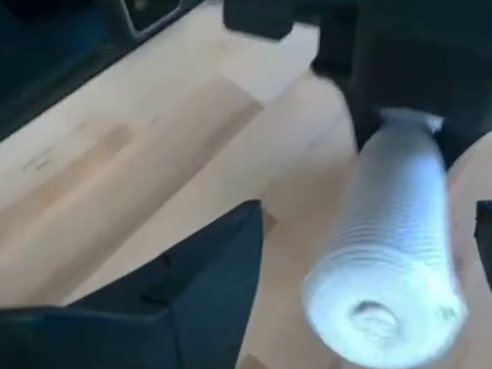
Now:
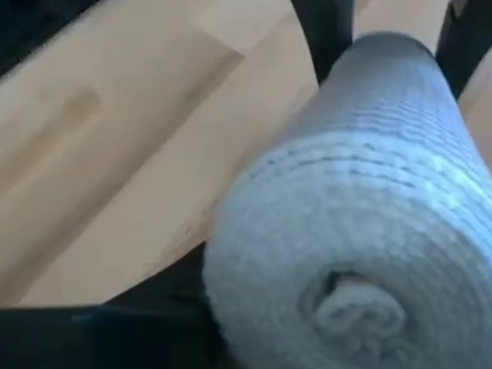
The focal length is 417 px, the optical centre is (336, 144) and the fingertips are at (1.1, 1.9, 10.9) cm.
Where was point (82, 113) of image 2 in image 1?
[119, 144]
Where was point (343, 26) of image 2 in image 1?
[375, 108]
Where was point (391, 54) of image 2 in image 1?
[407, 151]
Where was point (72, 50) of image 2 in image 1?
[111, 89]
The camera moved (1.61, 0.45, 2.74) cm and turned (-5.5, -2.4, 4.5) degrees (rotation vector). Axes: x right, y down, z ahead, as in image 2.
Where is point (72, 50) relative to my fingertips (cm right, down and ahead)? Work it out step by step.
In image 1: (111, 89)
Lens distortion: small
Without the rotation = (111, 89) rotated by (5.5, 2.4, -4.5) degrees = (125, 67)
Disparity in x = 125 - 72 = 53 px
Pixels from centre = 125 - 336 = -211 px
Depth = (focal length * move right - pixels from centre * move ahead) / disparity = (417 * 1.61 - (-211) * 2.74) / 53 = (671.37 - (-578.14)) / 53 = 1249.51 / 53 = 23.6 cm
Right of the camera ≈ -15.1 cm
Down from the camera ≈ -5.4 cm
From the fingertips = (right, down, depth) - fingertips = (-15.1, -5.4, 23.6) - (1.1, 1.9, 10.9) = (-16.2, -7.3, 12.7) cm
Between the fingers? no
